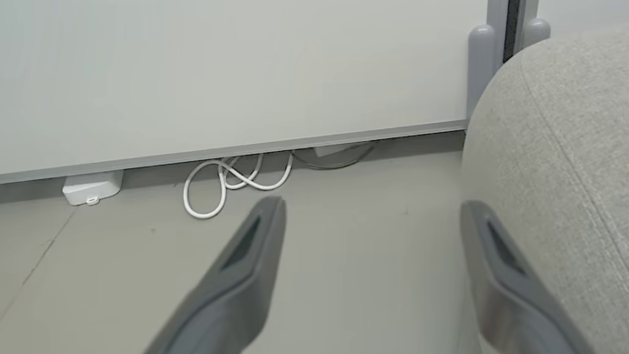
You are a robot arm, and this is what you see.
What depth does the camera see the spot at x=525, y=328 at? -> Maybe 6.6 centimetres.
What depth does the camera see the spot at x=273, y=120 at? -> Maybe 76.4 centimetres.
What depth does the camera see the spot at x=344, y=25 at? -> Maybe 65.4 centimetres.
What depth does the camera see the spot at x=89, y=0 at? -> Maybe 65.4 centimetres.
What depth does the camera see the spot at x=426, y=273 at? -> Maybe 61.2 centimetres.
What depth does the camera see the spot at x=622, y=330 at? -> Maybe 17.2 centimetres.
